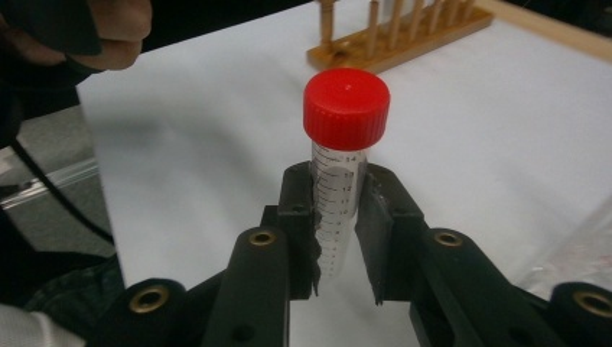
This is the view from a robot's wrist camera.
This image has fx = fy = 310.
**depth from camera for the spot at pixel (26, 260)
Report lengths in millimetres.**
It's roughly 313 millimetres from the lens.

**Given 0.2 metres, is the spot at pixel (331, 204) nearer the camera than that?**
Yes

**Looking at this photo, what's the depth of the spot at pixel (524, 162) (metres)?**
Maybe 0.256 metres.

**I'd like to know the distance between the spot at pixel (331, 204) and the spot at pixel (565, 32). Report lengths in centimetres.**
Best guess: 51.4 centimetres.

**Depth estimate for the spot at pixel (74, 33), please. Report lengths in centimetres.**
13.3 centimetres from the camera.

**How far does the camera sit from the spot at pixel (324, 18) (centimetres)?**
Depth: 31.6 centimetres.

